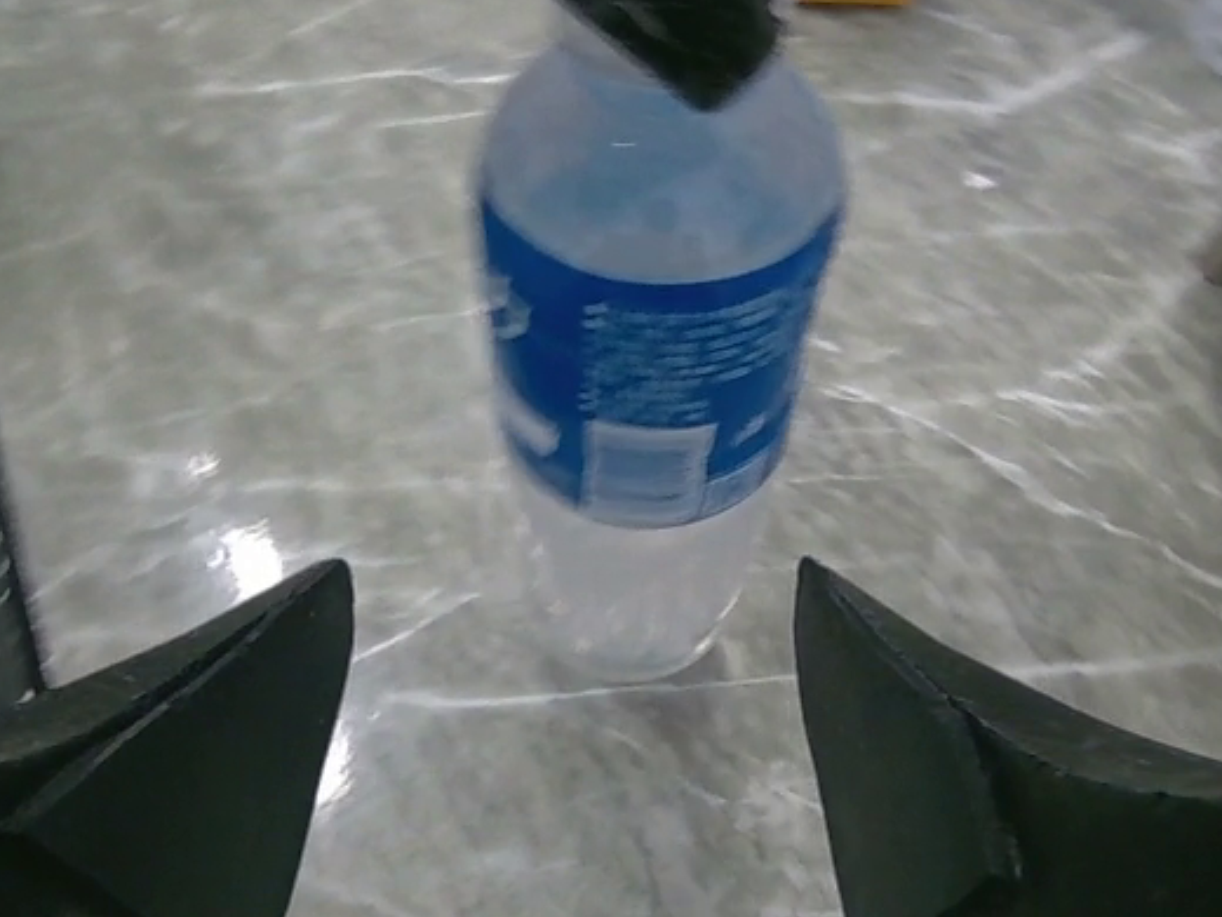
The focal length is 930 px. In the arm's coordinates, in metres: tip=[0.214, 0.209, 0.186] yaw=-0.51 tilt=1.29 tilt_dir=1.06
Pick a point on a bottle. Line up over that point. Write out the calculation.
Bottle: at (659, 233)
Where the gripper would land: (592, 737)
Offset right in the picture: about 0.015 m
Offset up in the picture: about 0.041 m
Picture right, in the arm's axes = (cos(yaw), sin(yaw)) = (cos(-0.51), sin(-0.51)) = (0.873, -0.488)
Picture up, in the arm's axes = (-sin(yaw), cos(yaw)) = (0.488, 0.873)
Move = offset right * picture right + offset up * picture up = 0.015 * (0.873, -0.488) + 0.041 * (0.488, 0.873) = (0.033, 0.028) m
New position = tip + move = (0.214, 0.209) + (0.033, 0.028) = (0.247, 0.237) m
Distance to move = sqrt(0.033^2 + 0.028^2) = 0.043 m
Lined up before moving (within 0.02 m)? 0.043 >= 0.02, so no
